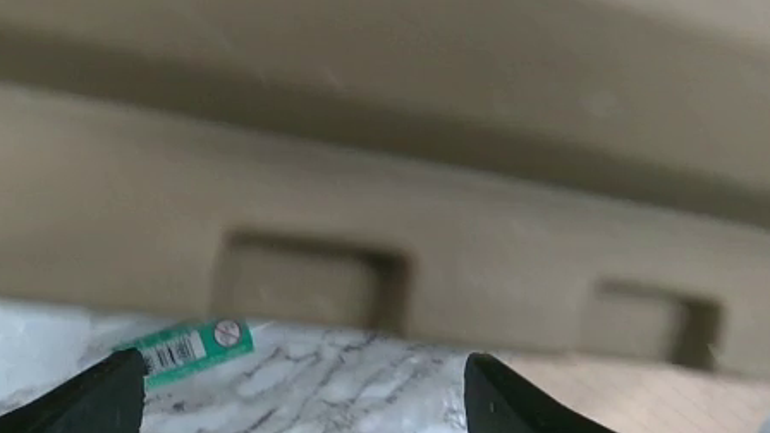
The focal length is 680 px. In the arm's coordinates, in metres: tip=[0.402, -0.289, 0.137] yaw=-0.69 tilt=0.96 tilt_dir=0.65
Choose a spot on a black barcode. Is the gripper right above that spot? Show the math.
Black barcode: pixel (174, 353)
Where the gripper would land: (231, 349)
Gap right in the picture ~ -0.019 m
Gap up in the picture ~ 0.000 m
Picture right, in the arm's axes = (cos(yaw), sin(yaw)) = (cos(-0.69), sin(-0.69)) = (0.771, -0.637)
Picture up, in the arm's axes = (-sin(yaw), cos(yaw)) = (0.637, 0.771)
Move = gap right * picture right + gap up * picture up = -0.019 * (0.771, -0.637) + 0.000 * (0.637, 0.771) = (-0.015, 0.012) m
Goal = tip + move = (0.402, -0.289) + (-0.015, 0.012) = (0.387, -0.277) m
Length of the move = sqrt((-0.015)**2 + 0.012**2) = 0.019 m
Lined up (within 0.02 m)? 0.019 < 0.02, so yes
